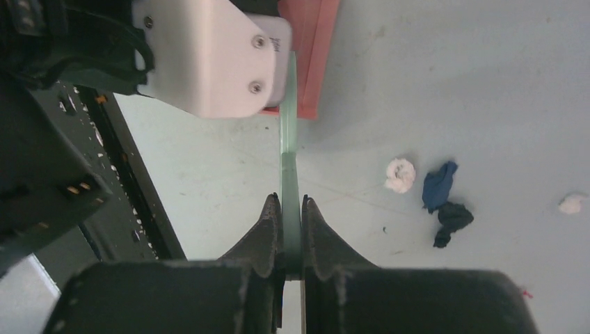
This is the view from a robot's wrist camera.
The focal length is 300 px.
How far is the surface at (x=469, y=251) from where the picture was taken? 431mm
Depth to the surface at (x=29, y=275), please. 338mm
the depth at the surface at (x=258, y=154)? 327mm
Guess how far the surface at (x=375, y=127) is from the lens. 335mm
Less than 60mm between the lens and the surface at (x=136, y=318)? True or false? true
The surface at (x=547, y=190): less than 200mm from camera? True or false? false
